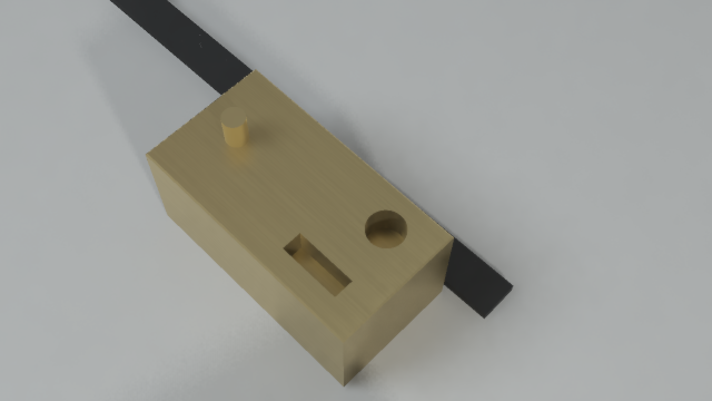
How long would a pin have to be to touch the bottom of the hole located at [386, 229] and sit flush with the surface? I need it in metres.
0.010 metres.
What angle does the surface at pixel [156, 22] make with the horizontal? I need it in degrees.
0 deg.
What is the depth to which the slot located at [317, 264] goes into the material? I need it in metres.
0.008 metres.
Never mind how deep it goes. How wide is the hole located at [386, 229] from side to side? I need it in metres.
0.011 metres.
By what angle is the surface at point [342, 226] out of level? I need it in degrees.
0 deg.
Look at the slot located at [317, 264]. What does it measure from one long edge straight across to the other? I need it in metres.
0.006 metres.
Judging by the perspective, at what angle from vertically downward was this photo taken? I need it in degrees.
29 deg.
